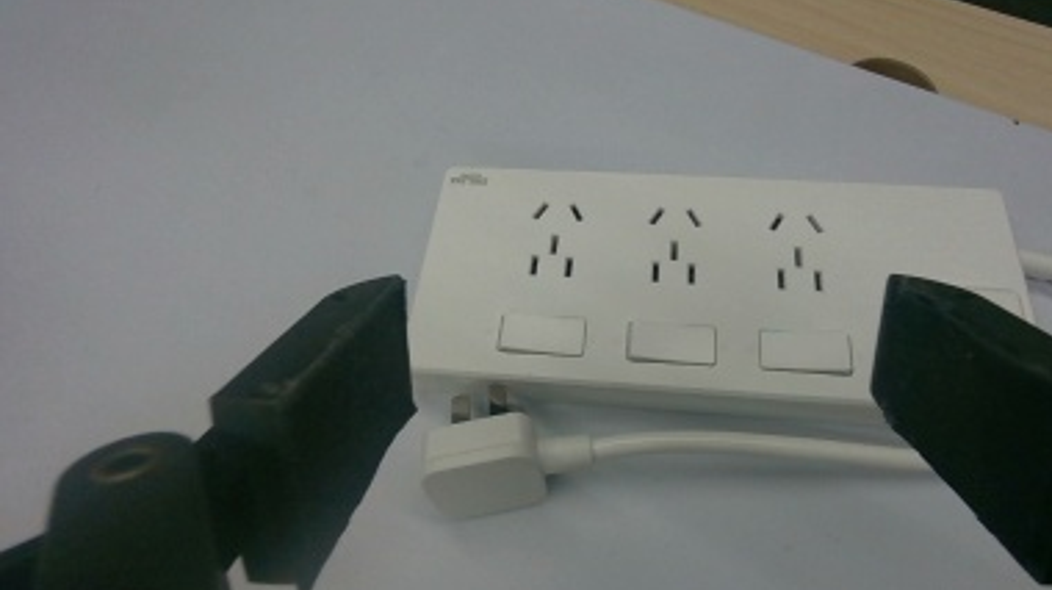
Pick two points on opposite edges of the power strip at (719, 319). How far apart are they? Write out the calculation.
True size ≈ 8.7 cm
Opposite edges: (715, 411), (726, 178)
Size in pixels = √((726 − 715)² + (411 − 178)²) = 233 px
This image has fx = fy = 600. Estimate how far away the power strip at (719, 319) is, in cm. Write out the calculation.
Depth = focal length × true size ÷ size in pixels = 600 × 8.7 ÷ 233 = 22.4 cm
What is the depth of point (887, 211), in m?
0.218
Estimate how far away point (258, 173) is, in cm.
28.0
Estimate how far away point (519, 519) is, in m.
0.202
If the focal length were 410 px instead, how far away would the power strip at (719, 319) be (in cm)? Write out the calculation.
Depth = focal length × true size ÷ size in pixels = 410 × 8.7 ÷ 233 = 15.3 cm
